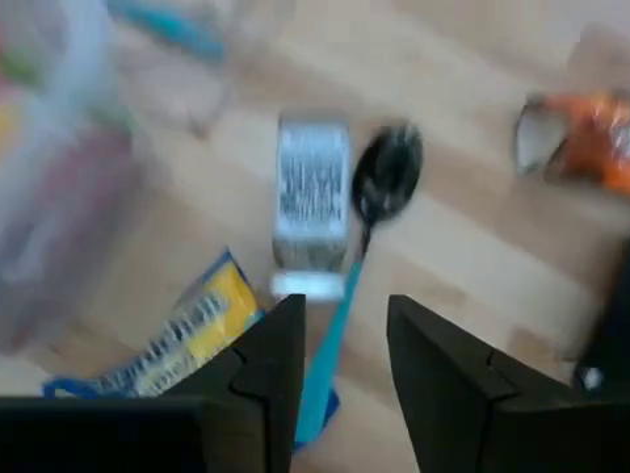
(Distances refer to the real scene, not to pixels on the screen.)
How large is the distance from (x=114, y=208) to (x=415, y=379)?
25.3 centimetres

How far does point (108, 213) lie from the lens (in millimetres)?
280

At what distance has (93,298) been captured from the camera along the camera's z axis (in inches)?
10.74

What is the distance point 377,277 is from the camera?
0.281 metres

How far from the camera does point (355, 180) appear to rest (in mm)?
278

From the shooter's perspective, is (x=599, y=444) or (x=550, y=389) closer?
(x=599, y=444)

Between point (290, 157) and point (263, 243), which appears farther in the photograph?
point (263, 243)

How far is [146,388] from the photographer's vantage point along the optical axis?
0.220 m

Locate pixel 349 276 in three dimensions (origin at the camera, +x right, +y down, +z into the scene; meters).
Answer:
(0.023, 0.026, 0.278)

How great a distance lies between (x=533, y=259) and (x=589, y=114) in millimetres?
104

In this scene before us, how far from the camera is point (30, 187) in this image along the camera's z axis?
5.48 inches

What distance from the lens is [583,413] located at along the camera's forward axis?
42 millimetres

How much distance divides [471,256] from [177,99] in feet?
0.743

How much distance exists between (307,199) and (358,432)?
0.494 ft

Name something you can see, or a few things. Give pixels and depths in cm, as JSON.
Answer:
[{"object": "orange snack", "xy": [609, 132], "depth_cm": 28.5}, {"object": "dark spoon", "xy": [382, 174], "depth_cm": 27.4}, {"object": "yellow-and-blue packet", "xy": [179, 337], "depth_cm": 23.0}, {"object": "small silver packet", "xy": [310, 196], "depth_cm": 24.2}]

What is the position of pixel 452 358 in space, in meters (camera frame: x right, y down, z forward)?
(0.023, 0.020, 0.071)

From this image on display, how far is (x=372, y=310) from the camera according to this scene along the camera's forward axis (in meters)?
0.278

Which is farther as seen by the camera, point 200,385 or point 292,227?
point 292,227
